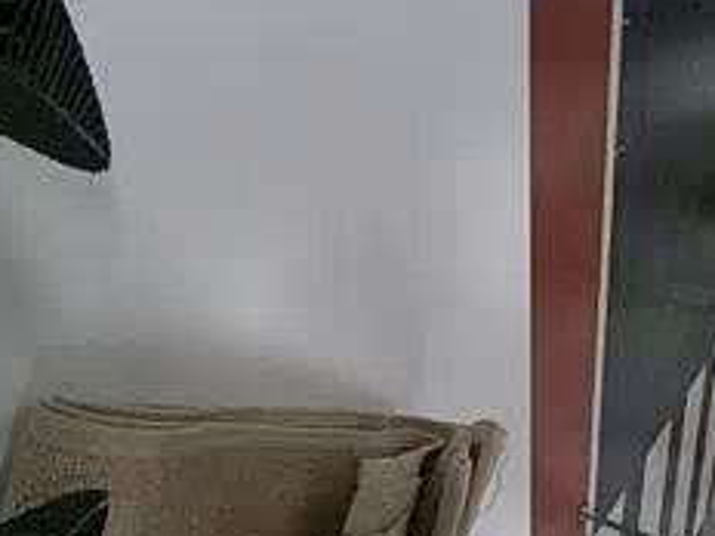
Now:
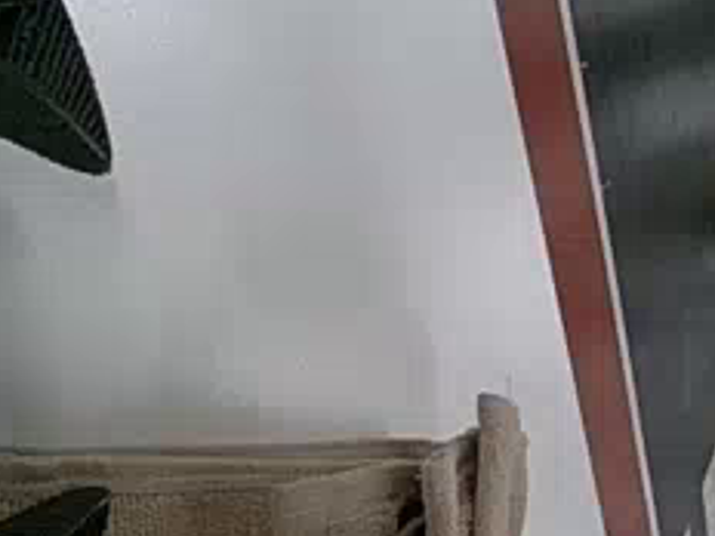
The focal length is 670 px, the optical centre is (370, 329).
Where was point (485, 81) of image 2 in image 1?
[503, 67]
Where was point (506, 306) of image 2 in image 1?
[480, 281]
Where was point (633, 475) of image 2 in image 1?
[583, 435]
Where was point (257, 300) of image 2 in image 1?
[253, 255]
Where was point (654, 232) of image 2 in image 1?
[658, 205]
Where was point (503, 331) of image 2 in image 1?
[473, 304]
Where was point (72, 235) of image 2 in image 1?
[102, 185]
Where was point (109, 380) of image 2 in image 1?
[116, 313]
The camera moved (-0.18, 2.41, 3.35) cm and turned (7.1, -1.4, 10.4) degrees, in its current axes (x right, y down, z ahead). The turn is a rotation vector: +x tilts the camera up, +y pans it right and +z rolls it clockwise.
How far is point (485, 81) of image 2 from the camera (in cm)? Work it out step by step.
Same point in image 1: (503, 67)
Lens distortion: small
With the camera's turn undone = (503, 67) rotated by (-7.1, 1.4, -10.4) degrees = (474, 137)
Shift in y = 137 - 81 = 56 px
Pixels from centre = 137 - 329 = -192 px
Depth = (focal length * move down - pixels from centre * move ahead) / shift = (670 * 2.41 - (-192) * 3.35) / 56 = (1614.7 - (-643.2)) / 56 = 2257.9 / 56 = 40.3 cm
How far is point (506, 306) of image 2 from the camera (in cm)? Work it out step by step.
Same point in image 1: (480, 281)
Lens distortion: small
With the camera's turn undone = (480, 281) rotated by (-7.1, 1.4, -10.4) degrees = (493, 343)
Shift in y = 343 - 306 = 37 px
Pixels from centre = 343 - 329 = 14 px
Depth = (focal length * move down - pixels from centre * move ahead) / shift = (670 * 2.41 - 14 * 3.35) / 37 = (1614.7 - 46.9) / 37 = 1567.8 / 37 = 42.4 cm
